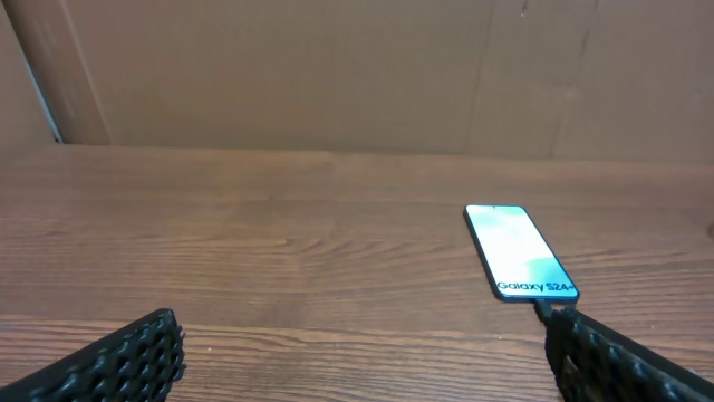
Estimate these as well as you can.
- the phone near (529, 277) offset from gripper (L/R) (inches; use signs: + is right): +6.5
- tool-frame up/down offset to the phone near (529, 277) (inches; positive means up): -5.7
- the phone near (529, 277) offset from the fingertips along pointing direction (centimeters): 20.8
